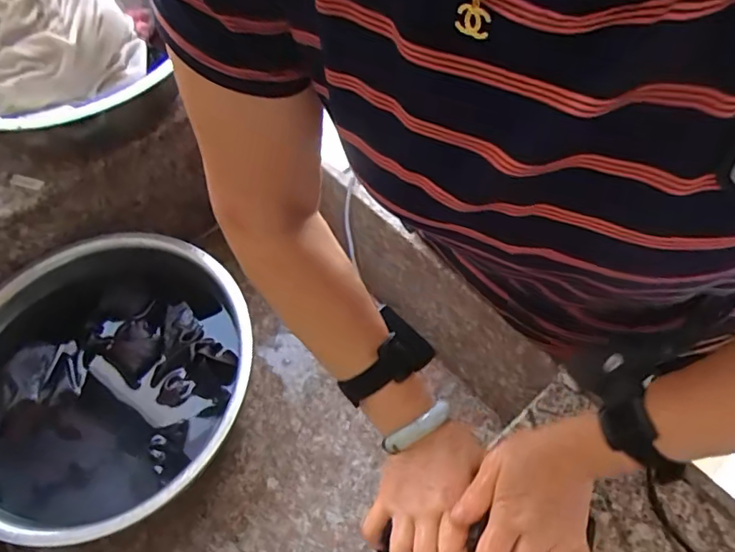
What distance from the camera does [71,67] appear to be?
63.5cm

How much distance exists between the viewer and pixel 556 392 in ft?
1.61

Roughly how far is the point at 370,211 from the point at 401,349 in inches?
9.32

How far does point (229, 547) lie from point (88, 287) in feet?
1.25

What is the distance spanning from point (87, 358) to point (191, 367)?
5.38 inches

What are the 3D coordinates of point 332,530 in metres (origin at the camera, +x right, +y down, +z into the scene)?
(-0.042, 0.303, 0.600)

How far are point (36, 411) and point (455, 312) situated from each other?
1.622ft

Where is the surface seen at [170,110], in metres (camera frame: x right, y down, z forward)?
(-0.259, -0.212, 0.717)

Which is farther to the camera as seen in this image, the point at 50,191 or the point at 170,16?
the point at 50,191

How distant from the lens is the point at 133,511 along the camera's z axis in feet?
1.68

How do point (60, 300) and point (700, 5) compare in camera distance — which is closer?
point (700, 5)

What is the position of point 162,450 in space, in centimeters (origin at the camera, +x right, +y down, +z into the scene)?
(-23.0, 19.7, 57.4)

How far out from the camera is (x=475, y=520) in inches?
15.63

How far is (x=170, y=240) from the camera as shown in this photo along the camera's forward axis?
2.222ft

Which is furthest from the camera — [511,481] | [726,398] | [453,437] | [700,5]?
[453,437]

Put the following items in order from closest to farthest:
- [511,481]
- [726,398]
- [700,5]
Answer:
[700,5]
[726,398]
[511,481]

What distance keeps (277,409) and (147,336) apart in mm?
190

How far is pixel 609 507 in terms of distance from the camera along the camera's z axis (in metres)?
0.44

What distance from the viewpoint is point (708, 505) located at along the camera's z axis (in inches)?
16.62

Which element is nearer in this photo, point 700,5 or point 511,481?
point 700,5

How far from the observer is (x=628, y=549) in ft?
1.37

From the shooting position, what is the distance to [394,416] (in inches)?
17.58

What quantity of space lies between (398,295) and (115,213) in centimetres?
41.9
